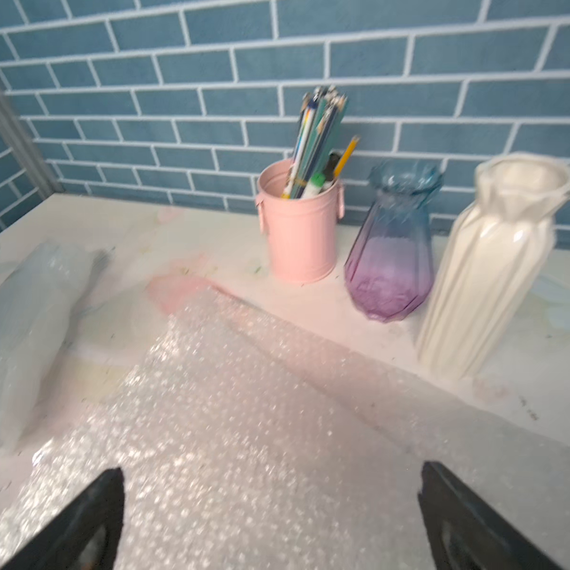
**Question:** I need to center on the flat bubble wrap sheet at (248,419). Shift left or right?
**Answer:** Left

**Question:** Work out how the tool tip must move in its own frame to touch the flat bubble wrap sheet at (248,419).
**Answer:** Left by 0.016 m; down by 0.150 m; forward by 0.164 m

